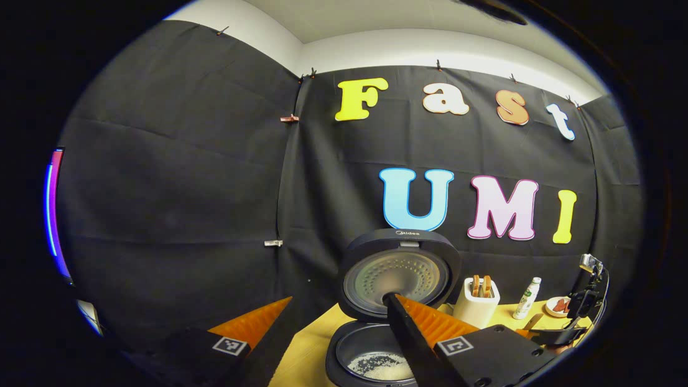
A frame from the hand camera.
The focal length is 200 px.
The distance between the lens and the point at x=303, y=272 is 979 mm.
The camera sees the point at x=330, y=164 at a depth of 998 mm.
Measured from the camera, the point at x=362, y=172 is 937 mm away.
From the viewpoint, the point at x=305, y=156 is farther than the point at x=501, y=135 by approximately 349 mm.
